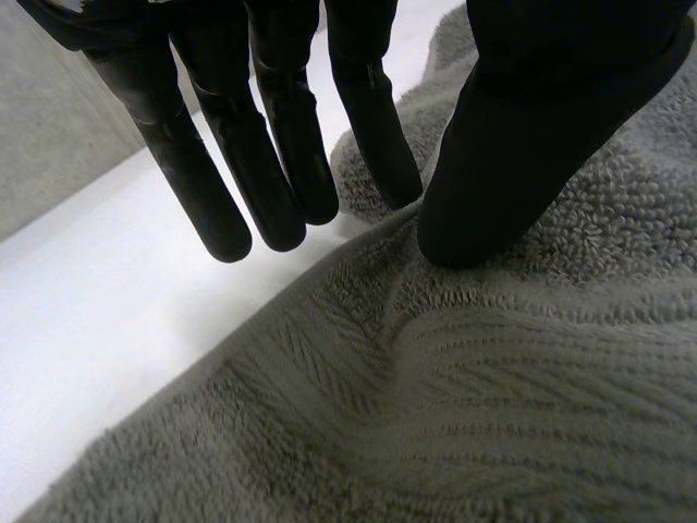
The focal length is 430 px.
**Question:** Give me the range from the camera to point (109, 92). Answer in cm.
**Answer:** 56.1 cm

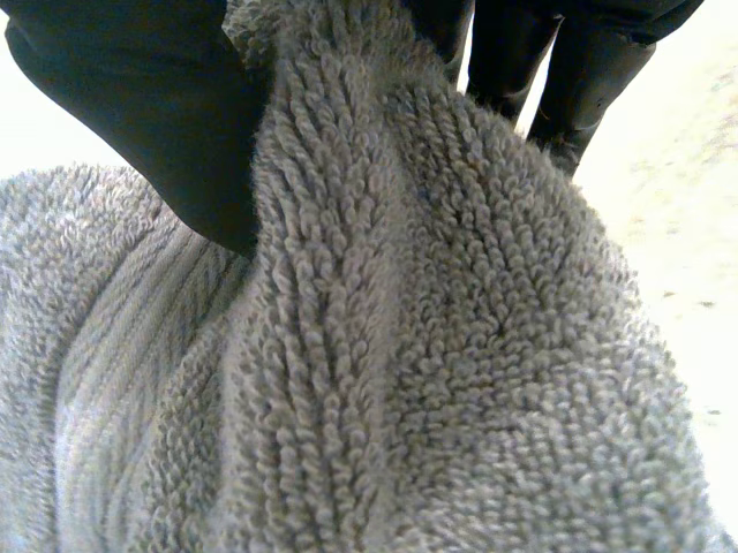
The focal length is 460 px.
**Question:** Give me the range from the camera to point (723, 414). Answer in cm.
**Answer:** 48.9 cm

